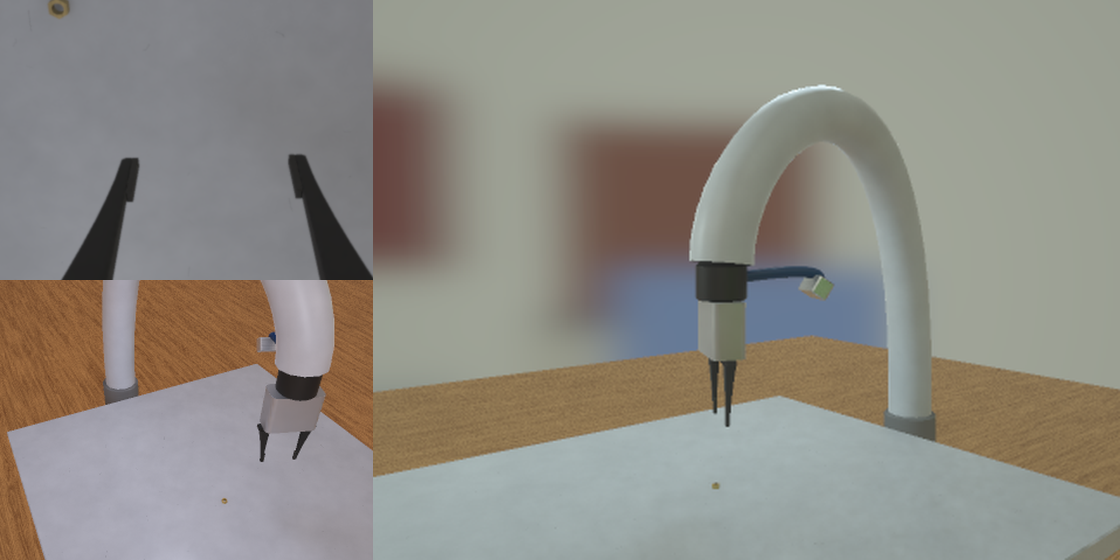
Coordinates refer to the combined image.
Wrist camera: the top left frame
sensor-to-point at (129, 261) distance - 38.3 cm
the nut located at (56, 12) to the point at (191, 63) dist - 7.6 cm
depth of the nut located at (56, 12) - 26.9 cm
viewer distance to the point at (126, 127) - 31.4 cm
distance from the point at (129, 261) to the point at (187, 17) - 19.3 cm
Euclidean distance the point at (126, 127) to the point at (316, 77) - 11.6 cm
